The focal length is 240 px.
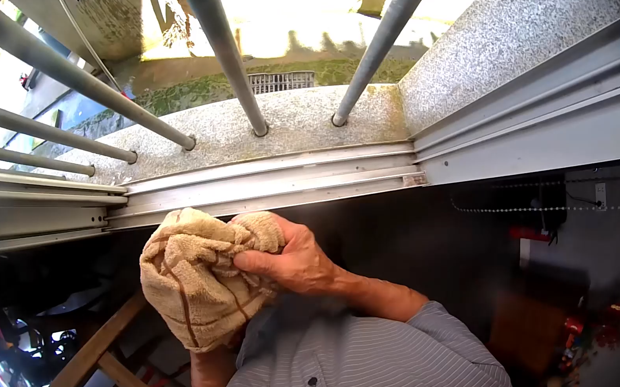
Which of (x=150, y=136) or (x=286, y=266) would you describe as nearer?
(x=286, y=266)

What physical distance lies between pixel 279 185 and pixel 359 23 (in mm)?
1800

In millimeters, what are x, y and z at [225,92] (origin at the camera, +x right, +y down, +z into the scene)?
(-558, -664, 1439)

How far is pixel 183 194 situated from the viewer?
1.172 ft

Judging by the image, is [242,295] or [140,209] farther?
[140,209]

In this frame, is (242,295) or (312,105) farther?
(312,105)

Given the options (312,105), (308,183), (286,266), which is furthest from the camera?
(312,105)

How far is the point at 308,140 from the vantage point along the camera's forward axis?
41.9 cm

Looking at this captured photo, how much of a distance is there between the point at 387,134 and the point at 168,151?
41.7 centimetres

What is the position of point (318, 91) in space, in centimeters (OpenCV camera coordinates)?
(1.6, -19.0, 42.5)

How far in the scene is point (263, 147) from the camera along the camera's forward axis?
0.41m

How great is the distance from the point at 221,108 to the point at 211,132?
50mm

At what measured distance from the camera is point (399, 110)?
0.43 metres

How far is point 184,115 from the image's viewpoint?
1.318 feet

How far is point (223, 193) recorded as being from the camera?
1.175 ft

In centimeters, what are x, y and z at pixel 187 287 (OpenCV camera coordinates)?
(-10.8, 8.4, 18.3)

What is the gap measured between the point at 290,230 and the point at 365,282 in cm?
12.6

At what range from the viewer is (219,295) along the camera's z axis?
0.703 feet

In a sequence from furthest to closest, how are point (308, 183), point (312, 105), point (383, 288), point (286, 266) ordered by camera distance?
point (312, 105), point (308, 183), point (383, 288), point (286, 266)

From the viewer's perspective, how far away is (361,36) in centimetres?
157.0

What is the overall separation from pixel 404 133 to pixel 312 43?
153.6cm

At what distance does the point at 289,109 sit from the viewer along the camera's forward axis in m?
0.42

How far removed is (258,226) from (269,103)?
0.836ft
